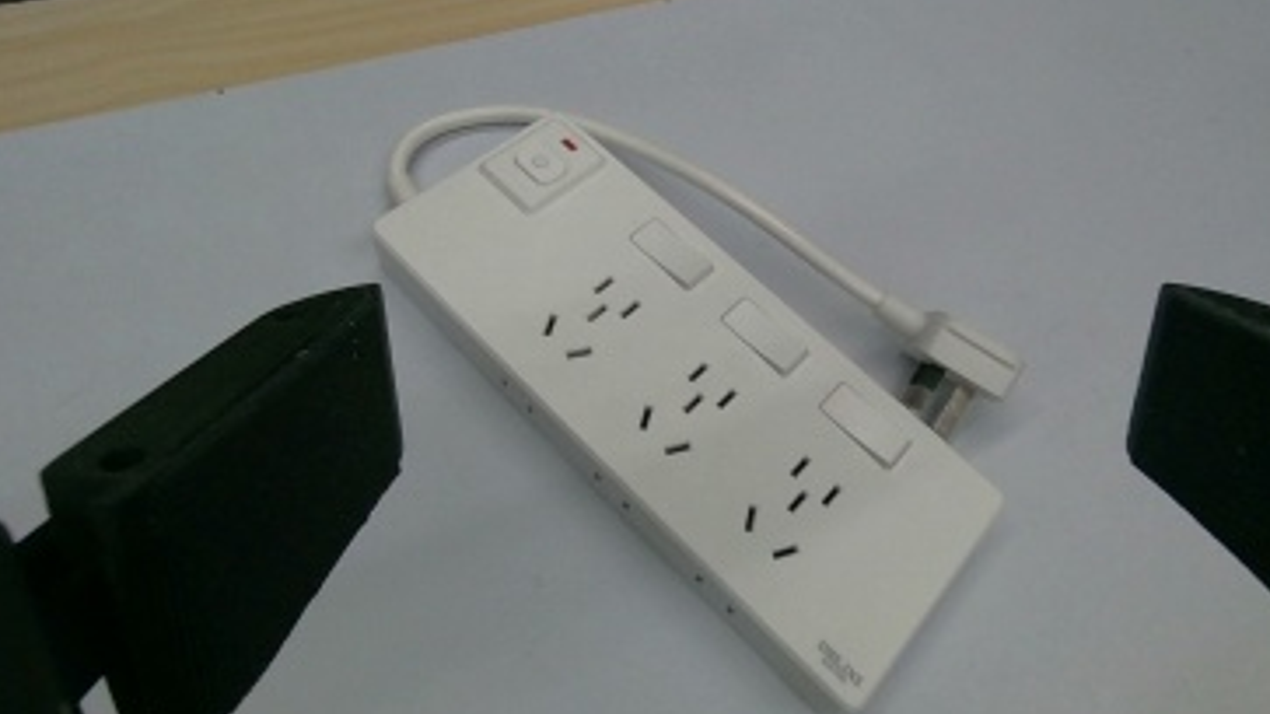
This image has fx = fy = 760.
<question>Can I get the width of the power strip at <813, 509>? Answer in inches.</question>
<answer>About 3.4 in.</answer>
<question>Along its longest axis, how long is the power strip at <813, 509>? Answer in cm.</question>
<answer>I make the power strip at <813, 509> about 21.1 cm.</answer>
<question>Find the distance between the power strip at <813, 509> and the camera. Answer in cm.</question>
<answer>It's roughly 23.0 cm from the lens.</answer>
